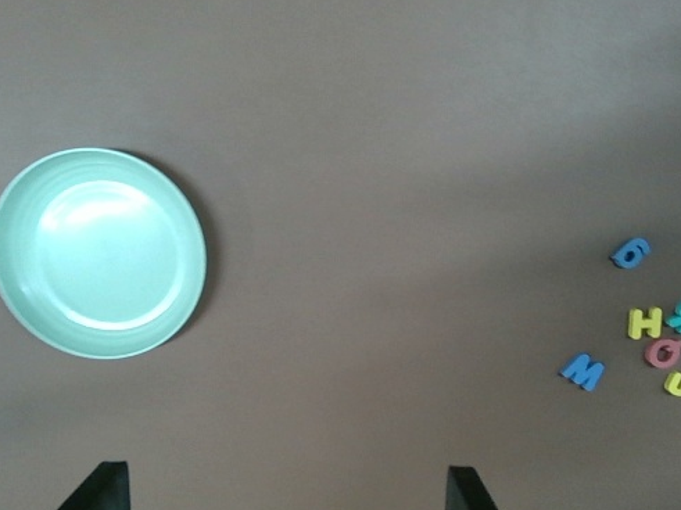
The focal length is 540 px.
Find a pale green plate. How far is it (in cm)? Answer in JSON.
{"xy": [95, 236], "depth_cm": 51.5}
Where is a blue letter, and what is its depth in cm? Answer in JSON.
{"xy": [583, 373], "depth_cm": 56.1}
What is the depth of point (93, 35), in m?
0.479
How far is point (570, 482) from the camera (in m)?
0.595
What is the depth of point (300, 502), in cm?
59.0
